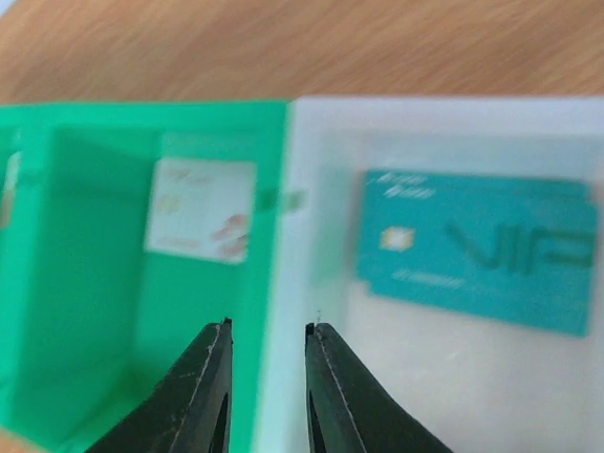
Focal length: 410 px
[request] Do you know how wide the teal card at pixel 502,254 is? I need it in centimetres.
[reply] 5.8 centimeters
[request] Estimate depth: the white card at pixel 201,200. I need it in centimetres.
[reply] 22.9 centimeters
[request] Distance of the teal card at pixel 502,254 from the lens? I need it in centimetres.
[reply] 16.8 centimeters
